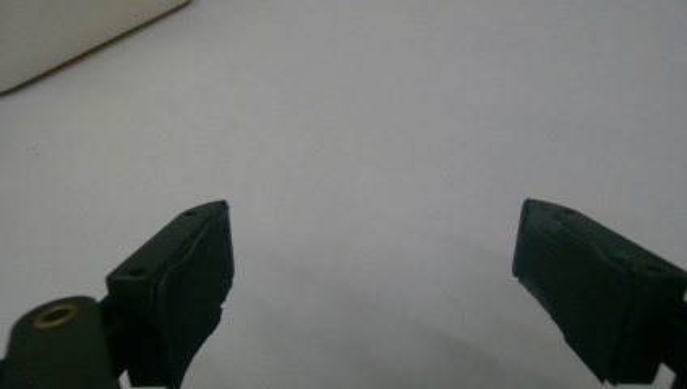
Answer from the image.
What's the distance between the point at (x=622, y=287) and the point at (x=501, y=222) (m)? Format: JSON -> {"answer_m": 0.088}
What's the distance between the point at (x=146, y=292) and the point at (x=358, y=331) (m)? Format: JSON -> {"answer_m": 0.080}
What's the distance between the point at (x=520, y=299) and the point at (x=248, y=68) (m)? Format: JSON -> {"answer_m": 0.238}
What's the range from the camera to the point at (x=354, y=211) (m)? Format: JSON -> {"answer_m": 0.161}
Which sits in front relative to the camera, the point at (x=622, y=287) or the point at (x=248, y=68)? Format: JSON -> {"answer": "point at (x=622, y=287)"}
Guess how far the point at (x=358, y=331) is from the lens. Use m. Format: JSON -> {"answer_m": 0.123}
